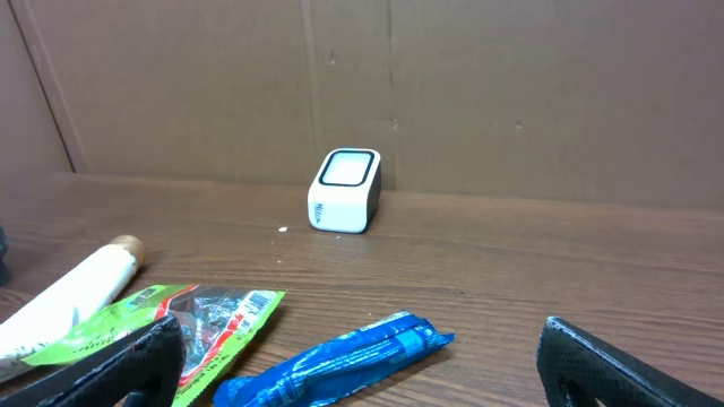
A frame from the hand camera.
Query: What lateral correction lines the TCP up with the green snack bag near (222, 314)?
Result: Left 13.1 cm.
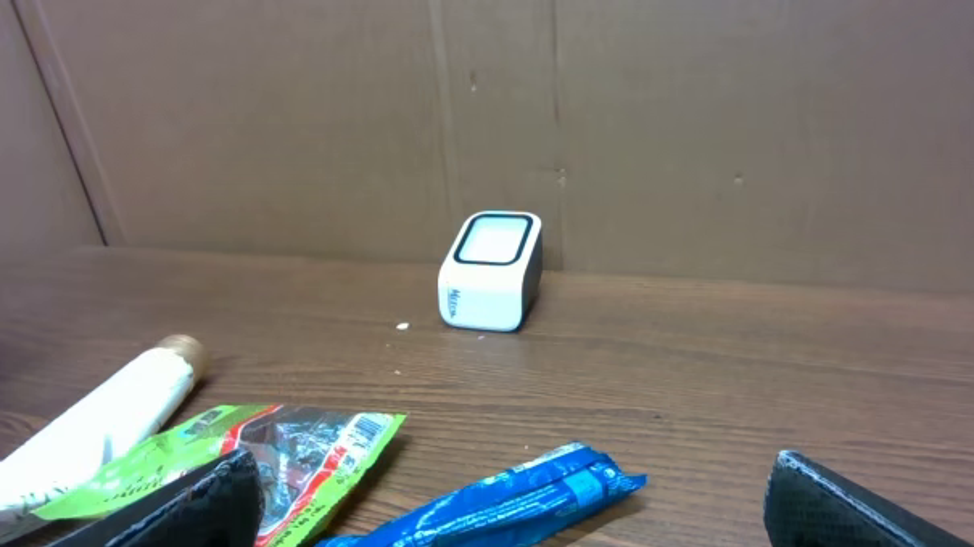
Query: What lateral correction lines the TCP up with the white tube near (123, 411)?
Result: Left 29.4 cm.
